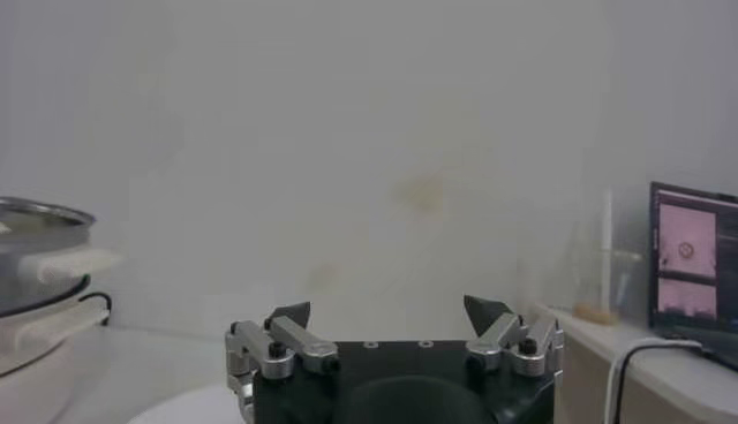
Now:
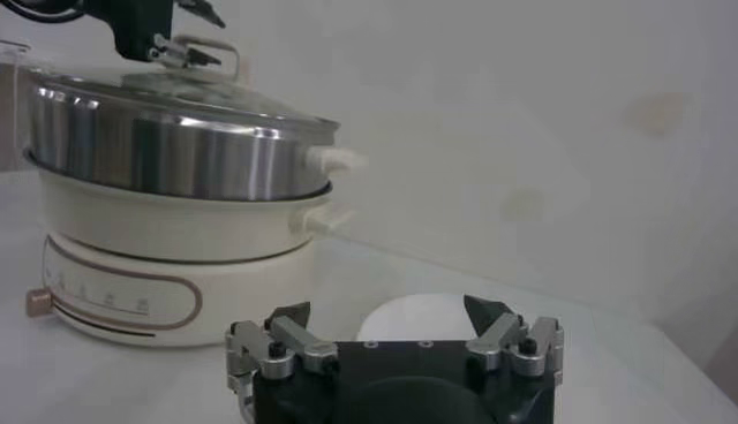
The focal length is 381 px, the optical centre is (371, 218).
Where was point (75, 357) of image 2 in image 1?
out of view
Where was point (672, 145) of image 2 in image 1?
[437, 218]
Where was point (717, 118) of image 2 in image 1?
[464, 196]
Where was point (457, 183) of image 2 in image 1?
[261, 262]
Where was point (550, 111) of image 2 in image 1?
[338, 192]
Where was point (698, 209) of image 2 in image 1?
[464, 269]
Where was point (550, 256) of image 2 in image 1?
[355, 323]
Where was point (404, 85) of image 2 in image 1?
[202, 171]
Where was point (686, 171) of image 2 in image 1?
[450, 238]
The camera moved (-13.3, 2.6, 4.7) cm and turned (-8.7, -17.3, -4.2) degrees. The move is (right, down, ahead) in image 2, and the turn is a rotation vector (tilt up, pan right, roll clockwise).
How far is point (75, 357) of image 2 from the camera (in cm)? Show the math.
In image 1: out of view, so can't triangulate
Estimated depth ≈ 32.1 cm
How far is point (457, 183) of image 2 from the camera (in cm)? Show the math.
In image 1: (261, 262)
Lens distortion: small
Without the rotation = (261, 262) rotated by (8.7, 17.3, 4.2) degrees = (379, 199)
Shift in x = 379 - 457 = -78 px
Pixels from centre = 379 - 371 = 8 px
Depth = (focal length × move right - pixels from centre × move ahead) / shift = (381 × (-13.3) - 8 × 4.7) / (-78) = (-5067.3 - 37.6) / (-78) = -5104.9 / (-78) = 65.4 cm
